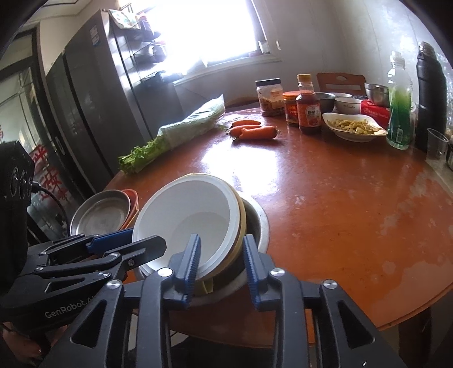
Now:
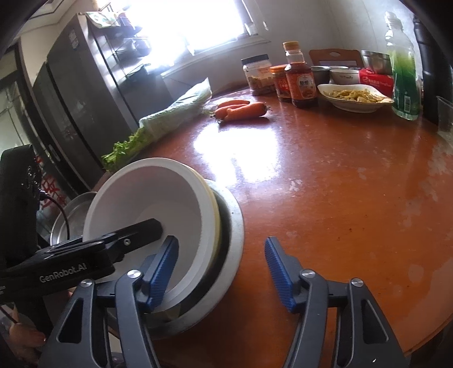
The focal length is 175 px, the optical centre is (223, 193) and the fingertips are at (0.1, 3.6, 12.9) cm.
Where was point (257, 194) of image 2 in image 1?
[270, 205]
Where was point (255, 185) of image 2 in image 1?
[268, 198]
